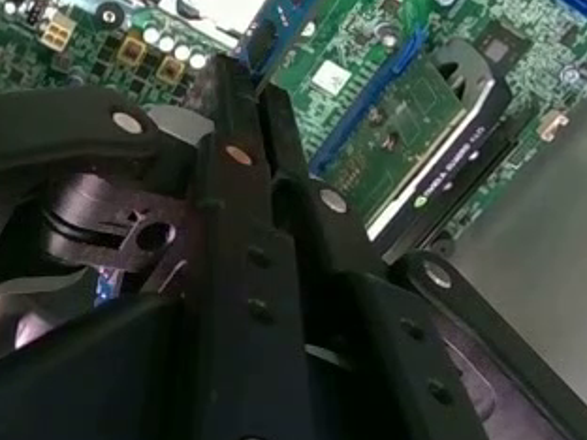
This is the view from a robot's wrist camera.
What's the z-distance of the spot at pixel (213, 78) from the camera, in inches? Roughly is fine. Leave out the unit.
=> 6
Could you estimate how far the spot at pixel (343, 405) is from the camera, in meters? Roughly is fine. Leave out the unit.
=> 0.09
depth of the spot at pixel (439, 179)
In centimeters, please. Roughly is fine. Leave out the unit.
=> 27
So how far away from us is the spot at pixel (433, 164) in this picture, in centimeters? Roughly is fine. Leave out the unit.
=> 27
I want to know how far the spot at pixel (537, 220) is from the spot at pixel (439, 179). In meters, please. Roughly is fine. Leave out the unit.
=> 0.09
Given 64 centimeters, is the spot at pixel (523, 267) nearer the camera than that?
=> Yes.
